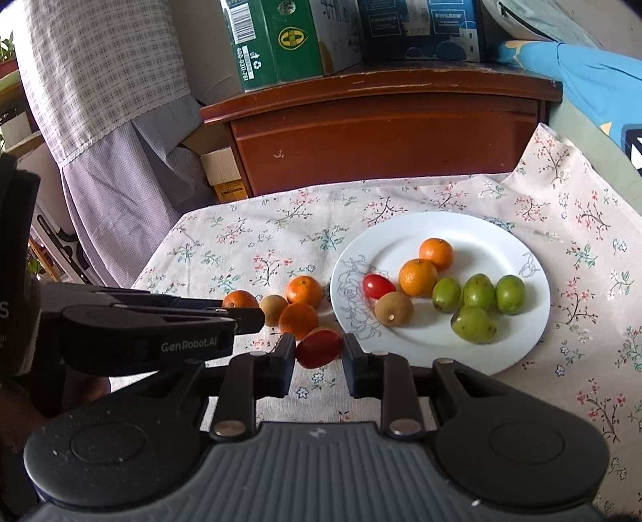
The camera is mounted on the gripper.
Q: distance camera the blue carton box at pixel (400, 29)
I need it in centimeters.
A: 41.6 centimeters
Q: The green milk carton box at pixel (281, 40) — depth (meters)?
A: 0.277 meters
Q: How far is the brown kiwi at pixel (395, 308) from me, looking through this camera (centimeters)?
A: 22.2 centimeters
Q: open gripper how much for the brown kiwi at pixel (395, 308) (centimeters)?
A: 3.1 centimeters
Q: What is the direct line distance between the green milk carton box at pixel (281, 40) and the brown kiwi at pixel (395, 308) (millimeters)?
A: 323 millimeters
